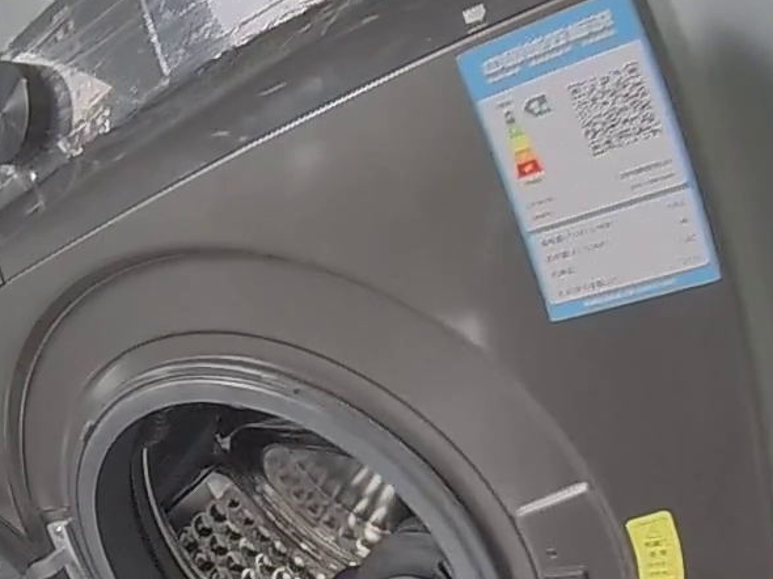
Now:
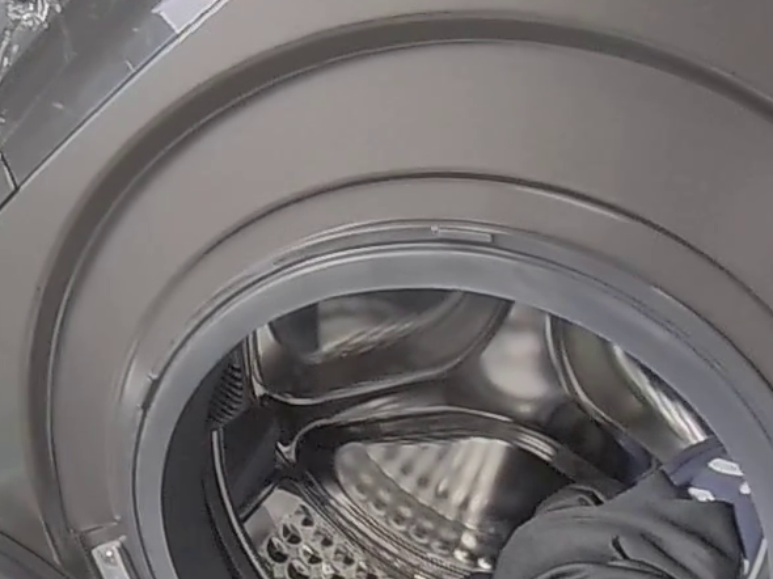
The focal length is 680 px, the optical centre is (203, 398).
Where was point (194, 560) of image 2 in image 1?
[121, 539]
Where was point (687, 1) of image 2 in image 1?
[422, 274]
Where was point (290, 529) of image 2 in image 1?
[216, 509]
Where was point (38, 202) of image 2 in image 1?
[19, 295]
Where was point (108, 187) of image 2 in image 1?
[66, 297]
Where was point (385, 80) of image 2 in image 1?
[238, 278]
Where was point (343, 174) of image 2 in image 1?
[213, 326]
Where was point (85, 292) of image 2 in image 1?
[50, 355]
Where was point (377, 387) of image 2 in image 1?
hidden
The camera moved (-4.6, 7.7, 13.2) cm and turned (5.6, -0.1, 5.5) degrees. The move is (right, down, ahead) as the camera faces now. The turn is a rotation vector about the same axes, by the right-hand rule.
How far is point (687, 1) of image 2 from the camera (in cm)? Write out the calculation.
Match in image 1: (422, 274)
Lens distortion: too large to triangulate
Depth ≈ 14.9 cm
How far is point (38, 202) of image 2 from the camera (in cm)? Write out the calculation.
Match in image 1: (19, 295)
Lens distortion: small
With the camera's turn undone = (19, 295) rotated by (-5.6, 0.1, -5.5) degrees = (16, 380)
Parallax in y = 380 - 202 = 178 px
Pixels from centre = 380 - 398 = -18 px
Depth = (focal length · move down - pixels from centre · move ahead) / parallax = (680 · 7.7 - (-18) · 13.2) / 178 = (5236 - (-237.6)) / 178 = 5473.6 / 178 = 30.8 cm
